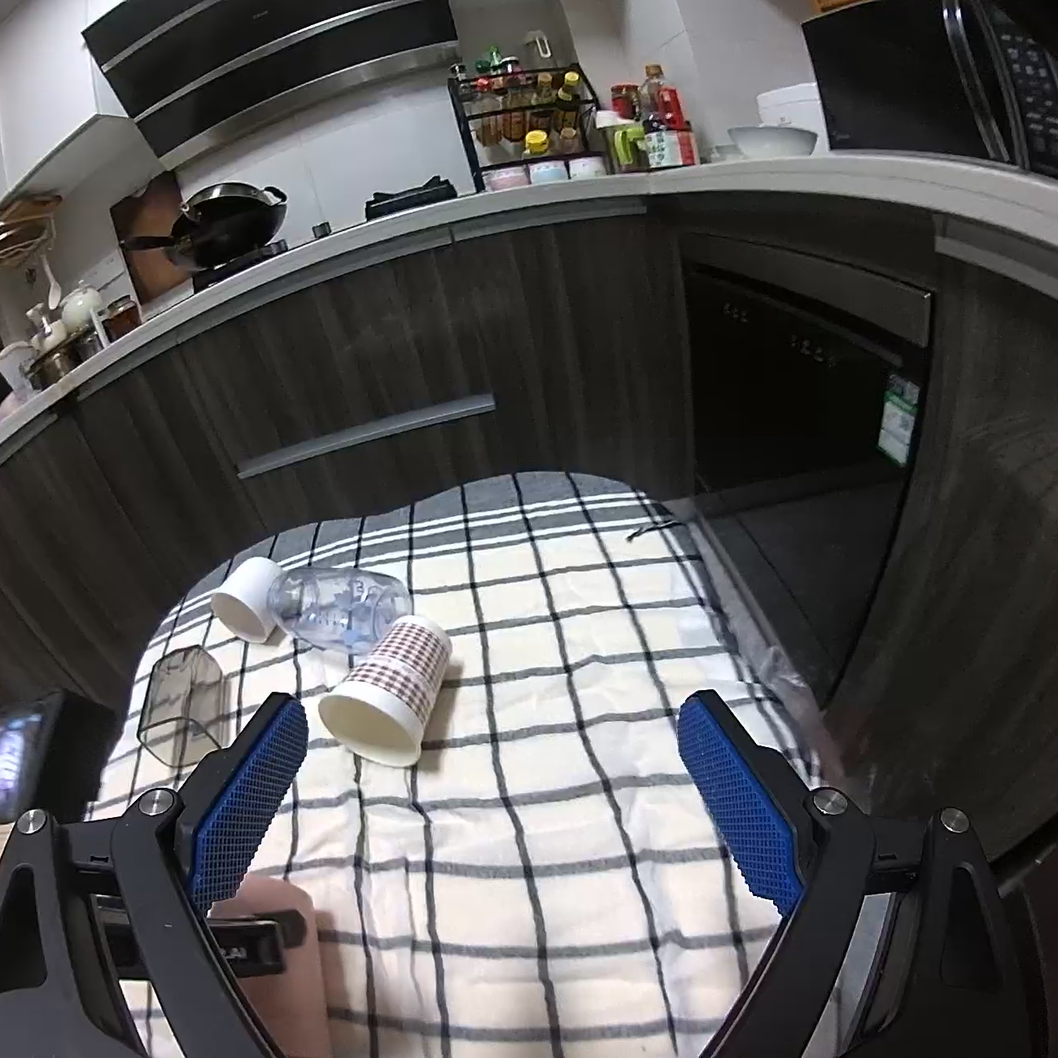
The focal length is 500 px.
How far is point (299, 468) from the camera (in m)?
1.036
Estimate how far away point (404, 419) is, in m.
0.986
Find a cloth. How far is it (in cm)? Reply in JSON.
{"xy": [540, 887], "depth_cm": 23.7}
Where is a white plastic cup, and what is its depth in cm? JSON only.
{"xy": [382, 703], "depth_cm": 28.9}
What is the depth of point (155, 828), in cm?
6.1
